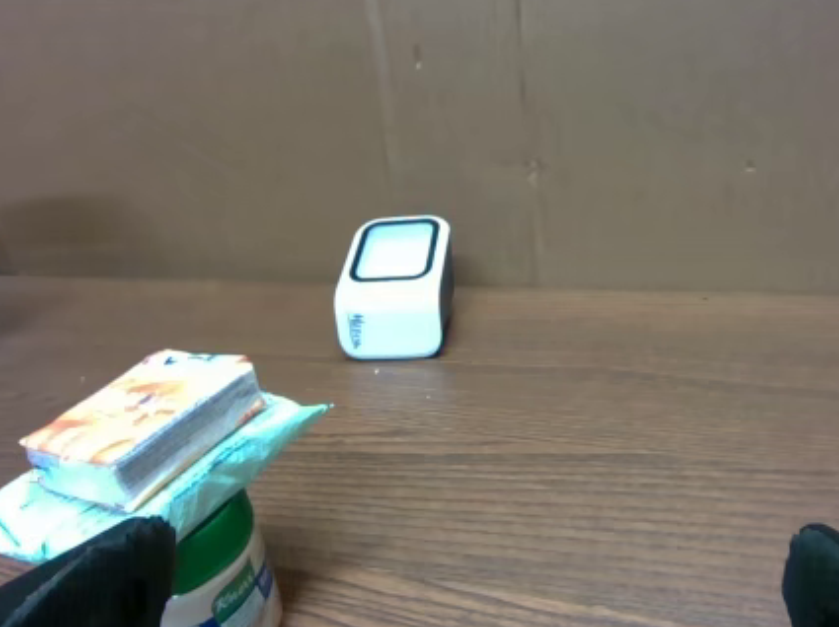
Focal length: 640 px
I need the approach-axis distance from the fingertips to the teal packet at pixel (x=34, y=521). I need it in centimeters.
about 10.8 cm
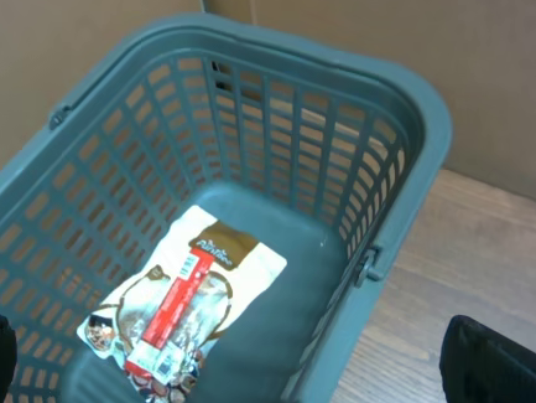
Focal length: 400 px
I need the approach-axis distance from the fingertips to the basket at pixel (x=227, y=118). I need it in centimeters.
about 39.8 cm
